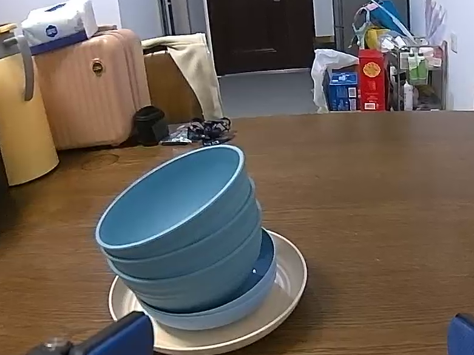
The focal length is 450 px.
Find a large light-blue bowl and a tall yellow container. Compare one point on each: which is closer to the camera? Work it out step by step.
Large light-blue bowl: pixel (201, 290), depth ≈ 36.4 cm
Tall yellow container: pixel (26, 140), depth ≈ 76.2 cm
Comparison: 36.4 < 76.2
Closer to the camera: large light-blue bowl
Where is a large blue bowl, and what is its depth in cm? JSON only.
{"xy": [191, 195], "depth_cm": 45.6}
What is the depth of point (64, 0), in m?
2.674
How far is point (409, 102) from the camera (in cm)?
238.3
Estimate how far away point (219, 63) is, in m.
5.187
